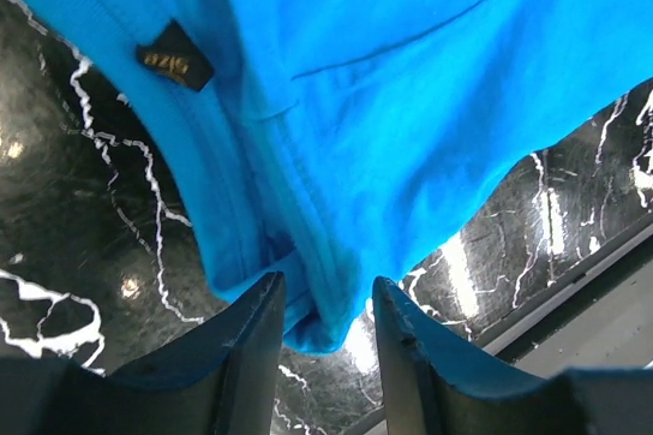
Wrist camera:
[request] Camera view: the cloth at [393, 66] left or right of the gripper?
[reply] right
[request] What's the forward offset of the cloth from the fingertips along the tool axis?
[reply] 0.055 m
